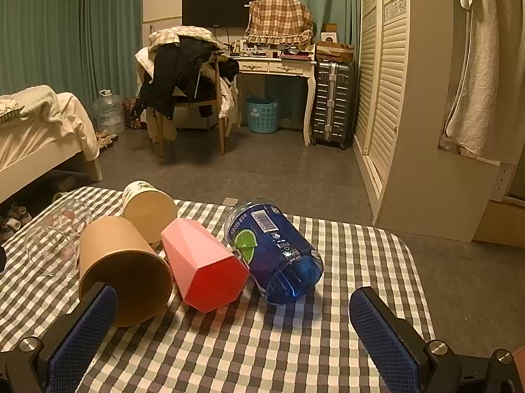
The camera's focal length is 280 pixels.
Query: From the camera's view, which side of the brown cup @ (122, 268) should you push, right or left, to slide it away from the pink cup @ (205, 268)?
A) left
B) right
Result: B
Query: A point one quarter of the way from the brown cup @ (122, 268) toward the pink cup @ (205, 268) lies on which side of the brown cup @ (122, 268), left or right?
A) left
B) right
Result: B
